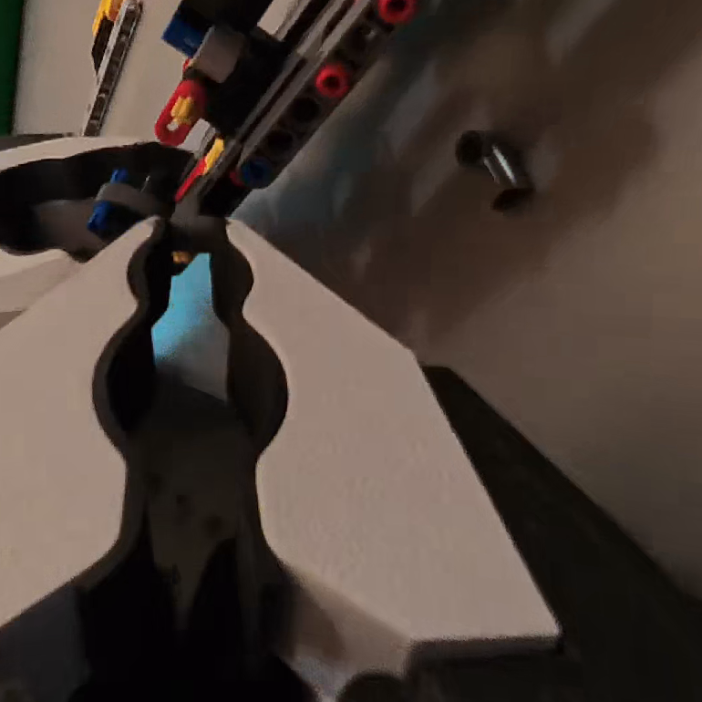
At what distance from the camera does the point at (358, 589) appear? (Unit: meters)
0.071 m, roughly.
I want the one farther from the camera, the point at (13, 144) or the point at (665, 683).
Farther: the point at (13, 144)
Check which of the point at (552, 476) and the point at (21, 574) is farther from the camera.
It would be the point at (552, 476).
